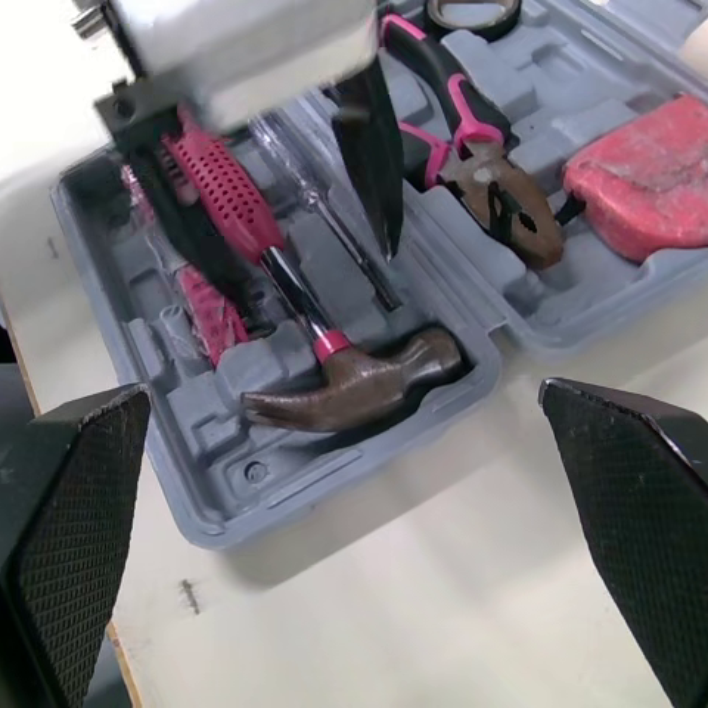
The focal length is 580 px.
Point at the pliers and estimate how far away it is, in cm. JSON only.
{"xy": [503, 198], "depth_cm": 21.6}
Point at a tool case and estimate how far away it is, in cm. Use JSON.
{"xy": [581, 67], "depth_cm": 24.5}
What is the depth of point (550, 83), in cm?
24.5
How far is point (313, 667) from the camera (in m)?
0.18
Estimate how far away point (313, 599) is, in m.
0.19
